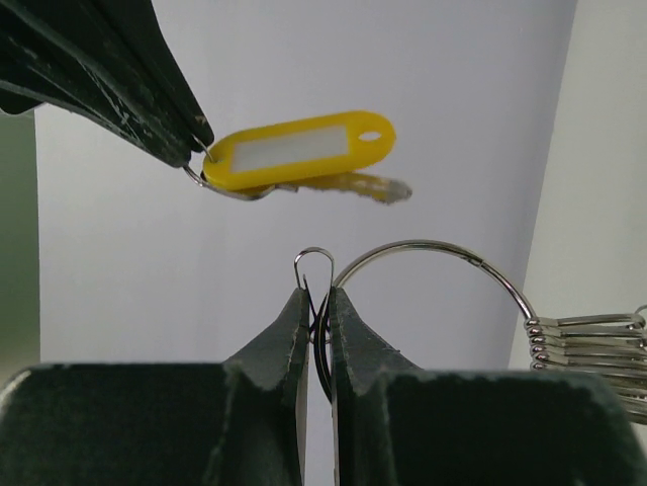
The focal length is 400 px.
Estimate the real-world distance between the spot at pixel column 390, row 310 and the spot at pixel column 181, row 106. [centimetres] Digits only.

61.2

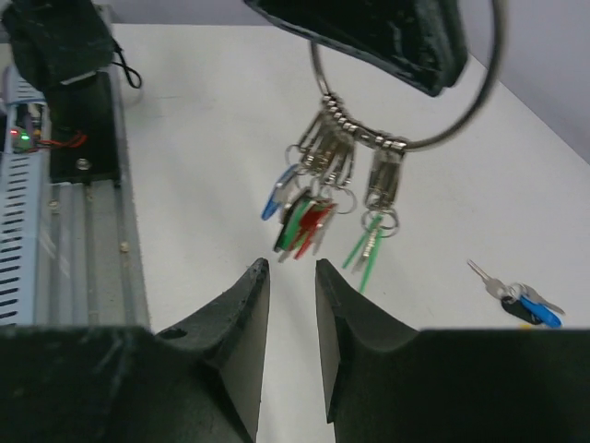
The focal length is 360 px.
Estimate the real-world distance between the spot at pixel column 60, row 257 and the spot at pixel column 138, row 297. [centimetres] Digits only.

8.7

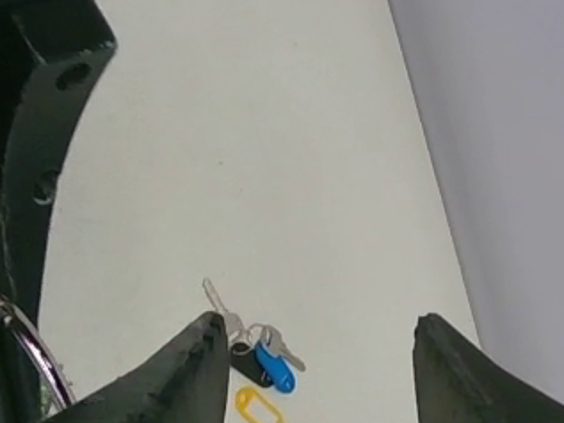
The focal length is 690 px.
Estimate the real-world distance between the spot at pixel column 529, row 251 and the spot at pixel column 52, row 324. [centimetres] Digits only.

50.4

